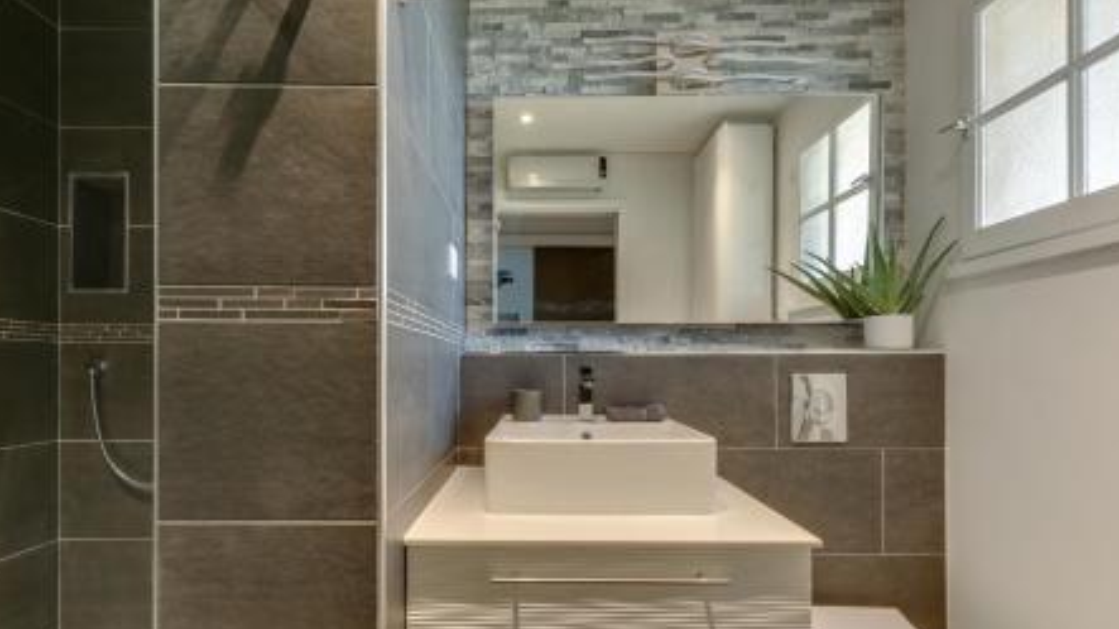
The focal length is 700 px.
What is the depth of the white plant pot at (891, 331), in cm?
216.6
